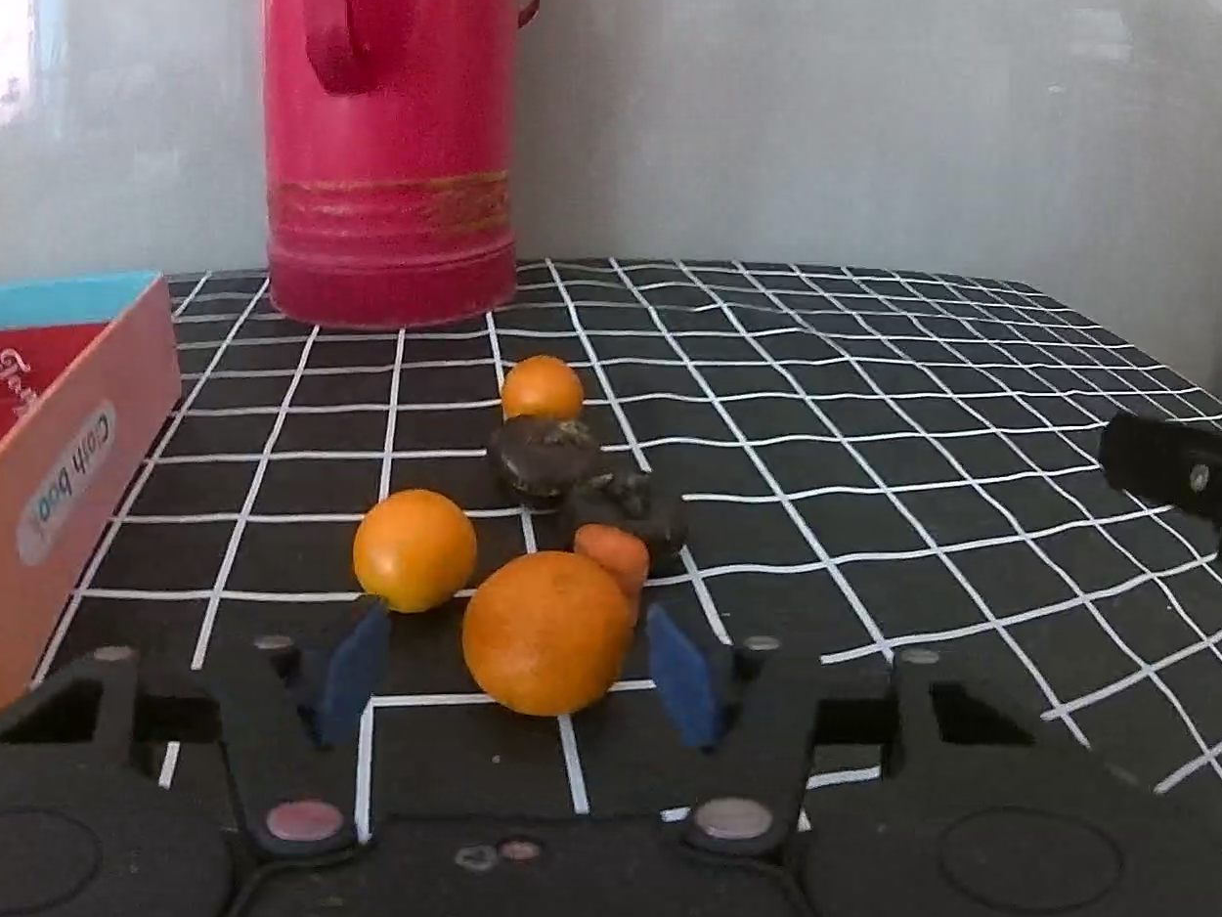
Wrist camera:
Q1. Test: the large orange width greater than 48 mm? Reply YES or NO.
A1. NO

Q2. Depth check: which is nearer the camera, the large orange or the box? Use a full sentence.
A2. Of the two, the large orange and the box, the one nearest the camera is the large orange.

Q3. What's the camera's distance to the tall red thermos, in millimeters? Use a full sentence.
A3. The tall red thermos is at a depth of 322 mm.

